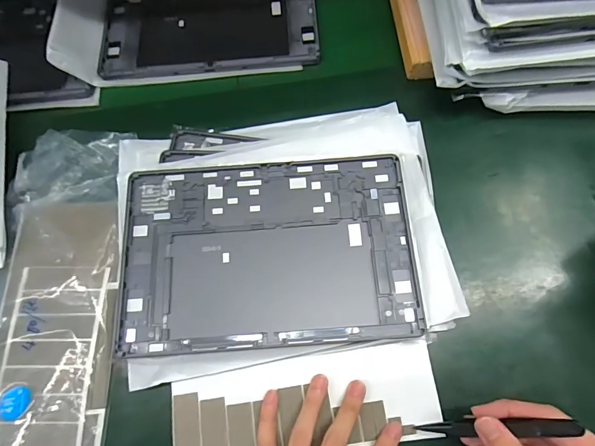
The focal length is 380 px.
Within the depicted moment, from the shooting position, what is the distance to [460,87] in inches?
14.12

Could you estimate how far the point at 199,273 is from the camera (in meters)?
0.34

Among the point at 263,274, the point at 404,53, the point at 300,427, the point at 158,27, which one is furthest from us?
the point at 158,27

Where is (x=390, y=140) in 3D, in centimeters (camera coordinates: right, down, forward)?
(9.1, -8.1, 36.9)

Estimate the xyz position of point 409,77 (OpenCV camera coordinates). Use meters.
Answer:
(0.121, -0.157, 0.410)

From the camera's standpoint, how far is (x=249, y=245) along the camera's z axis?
342 millimetres

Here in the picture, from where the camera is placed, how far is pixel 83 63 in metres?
0.43

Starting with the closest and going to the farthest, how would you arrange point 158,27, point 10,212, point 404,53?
point 10,212
point 404,53
point 158,27

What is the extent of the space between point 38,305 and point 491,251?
408 mm

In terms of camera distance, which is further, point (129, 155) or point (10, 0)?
point (10, 0)

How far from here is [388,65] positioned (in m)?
0.42

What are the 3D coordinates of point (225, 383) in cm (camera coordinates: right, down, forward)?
(-6.1, 13.7, 32.3)

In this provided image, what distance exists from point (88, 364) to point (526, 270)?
397 mm

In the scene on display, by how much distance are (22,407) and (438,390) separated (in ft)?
1.11

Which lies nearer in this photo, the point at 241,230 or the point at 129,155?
the point at 241,230

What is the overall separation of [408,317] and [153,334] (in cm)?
21.2

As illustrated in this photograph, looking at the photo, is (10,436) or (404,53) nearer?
(10,436)

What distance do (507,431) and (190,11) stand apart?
0.53 meters

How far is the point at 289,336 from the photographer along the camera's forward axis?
1.035ft

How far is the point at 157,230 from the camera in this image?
13.74 inches

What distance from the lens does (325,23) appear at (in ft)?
1.50

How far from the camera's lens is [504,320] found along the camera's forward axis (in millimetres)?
328

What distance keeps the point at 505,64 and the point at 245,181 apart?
25.4 centimetres
